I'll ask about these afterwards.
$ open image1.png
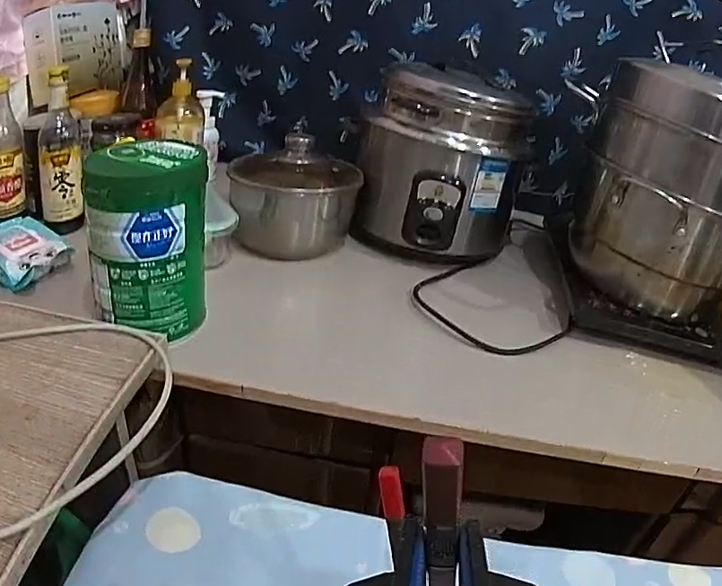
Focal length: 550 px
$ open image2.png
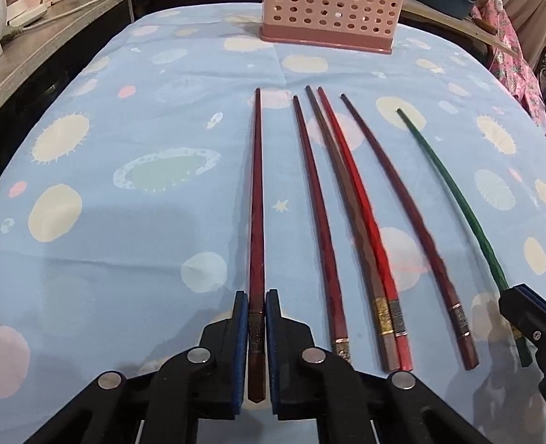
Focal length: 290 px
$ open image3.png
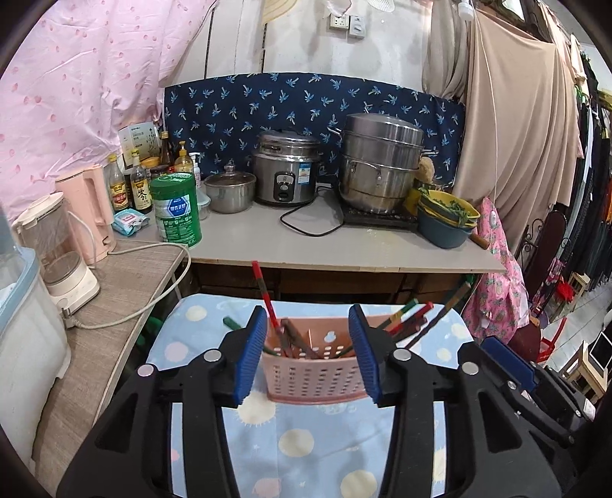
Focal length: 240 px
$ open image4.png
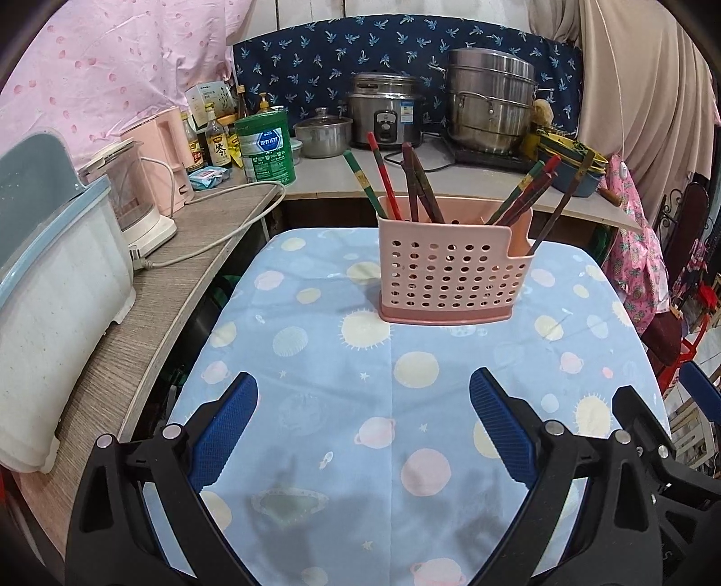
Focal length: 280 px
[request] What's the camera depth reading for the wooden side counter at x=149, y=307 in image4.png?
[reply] 306mm.
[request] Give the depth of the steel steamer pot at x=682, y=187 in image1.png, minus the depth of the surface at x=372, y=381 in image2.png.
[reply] 502mm.
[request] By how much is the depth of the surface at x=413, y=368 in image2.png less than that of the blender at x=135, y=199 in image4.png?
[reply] 329mm.
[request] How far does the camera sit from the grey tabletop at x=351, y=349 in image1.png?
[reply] 585mm.
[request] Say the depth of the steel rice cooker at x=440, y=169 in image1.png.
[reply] 705mm.
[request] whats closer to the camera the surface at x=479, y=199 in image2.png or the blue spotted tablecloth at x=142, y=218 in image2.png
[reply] The blue spotted tablecloth at x=142, y=218 in image2.png.
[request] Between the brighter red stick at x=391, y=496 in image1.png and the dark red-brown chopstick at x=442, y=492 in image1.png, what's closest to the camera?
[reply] The dark red-brown chopstick.
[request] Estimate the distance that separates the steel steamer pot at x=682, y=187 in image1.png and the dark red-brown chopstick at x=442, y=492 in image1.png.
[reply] 611mm.
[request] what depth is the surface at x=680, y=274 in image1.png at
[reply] 612mm.
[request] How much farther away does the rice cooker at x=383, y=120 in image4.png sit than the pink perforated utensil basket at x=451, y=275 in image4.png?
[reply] 418mm.
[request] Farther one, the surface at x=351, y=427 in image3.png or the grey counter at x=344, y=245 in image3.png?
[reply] The grey counter at x=344, y=245 in image3.png.
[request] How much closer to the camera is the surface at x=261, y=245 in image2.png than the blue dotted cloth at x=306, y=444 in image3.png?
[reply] 94mm.
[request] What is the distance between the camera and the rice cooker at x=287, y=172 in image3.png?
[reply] 761mm.
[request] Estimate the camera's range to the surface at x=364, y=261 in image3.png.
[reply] 608mm.
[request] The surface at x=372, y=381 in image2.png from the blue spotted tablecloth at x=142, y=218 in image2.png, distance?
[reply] 150mm.
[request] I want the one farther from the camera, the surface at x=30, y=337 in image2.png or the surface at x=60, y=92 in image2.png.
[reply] The surface at x=60, y=92 in image2.png.
